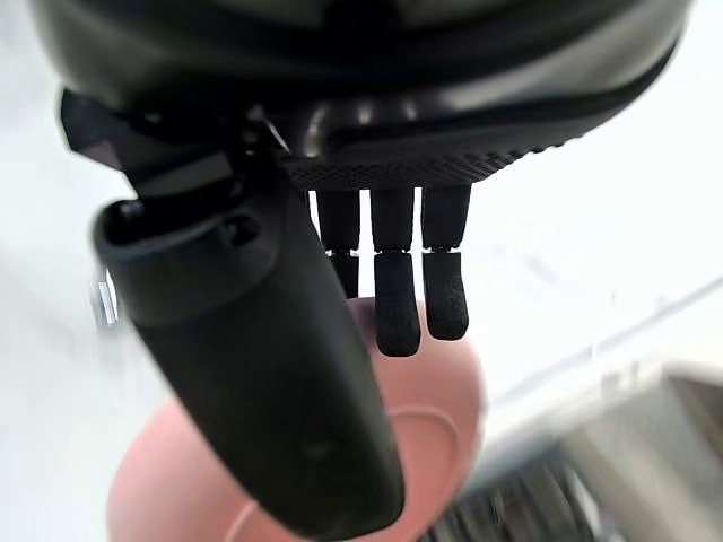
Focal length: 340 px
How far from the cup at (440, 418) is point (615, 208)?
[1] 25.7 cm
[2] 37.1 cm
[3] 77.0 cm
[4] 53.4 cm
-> 2
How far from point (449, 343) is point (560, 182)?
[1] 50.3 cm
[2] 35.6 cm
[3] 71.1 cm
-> 2
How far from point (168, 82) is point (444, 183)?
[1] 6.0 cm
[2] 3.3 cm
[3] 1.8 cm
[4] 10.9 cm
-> 1
